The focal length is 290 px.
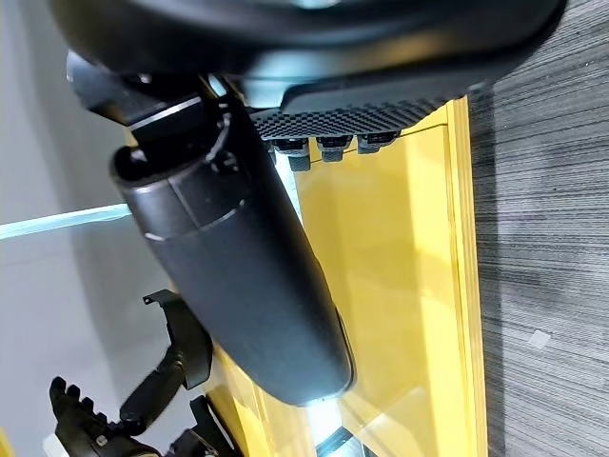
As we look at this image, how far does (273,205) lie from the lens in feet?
0.217

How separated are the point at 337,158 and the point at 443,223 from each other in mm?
414

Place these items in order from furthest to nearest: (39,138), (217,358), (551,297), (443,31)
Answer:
1. (39,138)
2. (551,297)
3. (217,358)
4. (443,31)

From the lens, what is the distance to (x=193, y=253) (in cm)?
6.2

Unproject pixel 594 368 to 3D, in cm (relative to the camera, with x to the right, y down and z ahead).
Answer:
(55.9, 25.6, 53.9)

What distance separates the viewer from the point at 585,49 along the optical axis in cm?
43.9

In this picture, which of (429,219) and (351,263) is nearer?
(429,219)

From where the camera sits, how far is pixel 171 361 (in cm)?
39.0

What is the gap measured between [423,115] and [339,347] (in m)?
0.075

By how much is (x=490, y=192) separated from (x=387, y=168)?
24.2 centimetres

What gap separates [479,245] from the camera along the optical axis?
657 mm

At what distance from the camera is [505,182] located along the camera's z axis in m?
0.583

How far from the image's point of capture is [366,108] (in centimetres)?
6.7

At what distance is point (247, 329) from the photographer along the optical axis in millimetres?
77

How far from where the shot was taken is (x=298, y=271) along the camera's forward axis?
75mm

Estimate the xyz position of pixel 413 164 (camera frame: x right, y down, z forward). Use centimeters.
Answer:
(19.6, -12.7, 51.1)

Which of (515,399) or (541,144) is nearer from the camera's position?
(541,144)

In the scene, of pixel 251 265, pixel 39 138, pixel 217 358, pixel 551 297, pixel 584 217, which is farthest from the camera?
pixel 39 138

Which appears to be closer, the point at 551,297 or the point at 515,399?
the point at 551,297

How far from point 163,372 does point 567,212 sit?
70.9 cm

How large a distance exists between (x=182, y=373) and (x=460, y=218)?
1.580ft

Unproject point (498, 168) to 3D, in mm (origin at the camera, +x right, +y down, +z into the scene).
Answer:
(398, -136, 587)

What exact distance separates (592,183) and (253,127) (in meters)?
0.652
